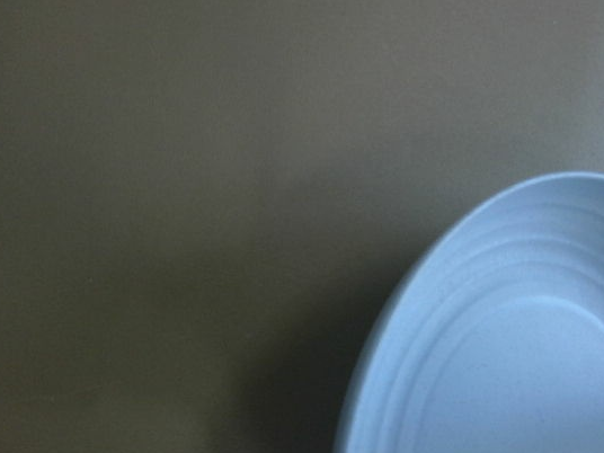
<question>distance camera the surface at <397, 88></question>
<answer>approx. 0.220 m</answer>
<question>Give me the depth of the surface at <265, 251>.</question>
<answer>approx. 0.199 m</answer>
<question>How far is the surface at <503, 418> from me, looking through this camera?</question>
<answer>approx. 0.205 m</answer>
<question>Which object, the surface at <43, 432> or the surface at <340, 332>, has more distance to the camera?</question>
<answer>the surface at <340, 332></answer>
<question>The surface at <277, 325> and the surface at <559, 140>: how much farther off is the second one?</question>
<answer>approx. 0.042 m</answer>
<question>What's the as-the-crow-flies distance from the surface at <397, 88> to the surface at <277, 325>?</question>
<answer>approx. 0.109 m</answer>
